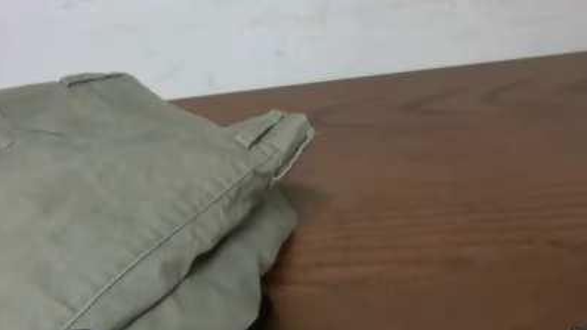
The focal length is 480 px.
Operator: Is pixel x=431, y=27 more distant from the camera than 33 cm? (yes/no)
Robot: yes
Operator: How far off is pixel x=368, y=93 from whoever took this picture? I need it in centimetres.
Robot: 58.5 cm from the camera.
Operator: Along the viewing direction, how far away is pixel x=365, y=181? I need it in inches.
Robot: 16.9 in or so.
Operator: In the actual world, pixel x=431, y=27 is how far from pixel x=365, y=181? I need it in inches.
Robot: I'd say 10.9 in.
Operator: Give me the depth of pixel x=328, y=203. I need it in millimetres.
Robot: I'd estimate 408 mm.
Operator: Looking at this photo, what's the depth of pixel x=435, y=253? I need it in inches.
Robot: Roughly 13.5 in.
